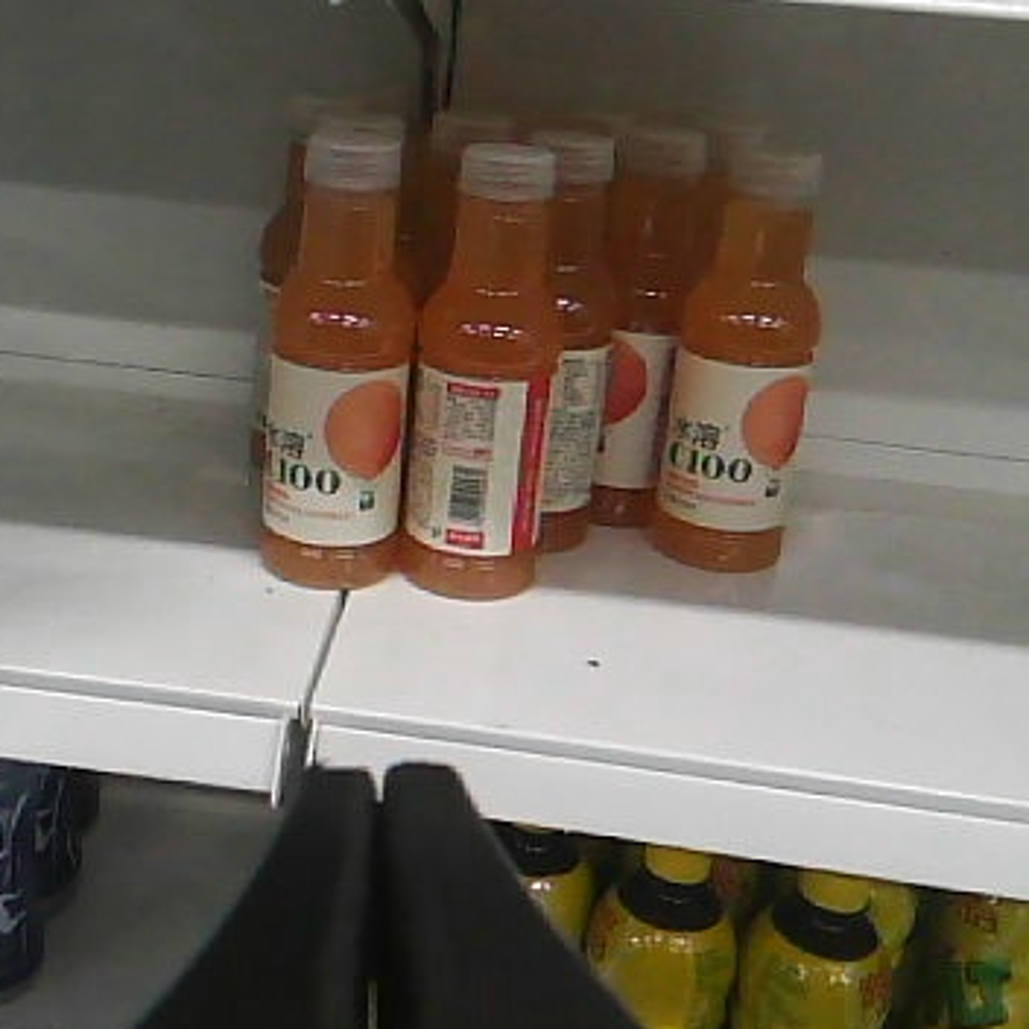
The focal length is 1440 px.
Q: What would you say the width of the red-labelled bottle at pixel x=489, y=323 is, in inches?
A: 2.2 in
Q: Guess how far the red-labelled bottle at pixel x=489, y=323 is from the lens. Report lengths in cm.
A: 61.2 cm
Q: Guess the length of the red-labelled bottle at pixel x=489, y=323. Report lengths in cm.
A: 19.9 cm
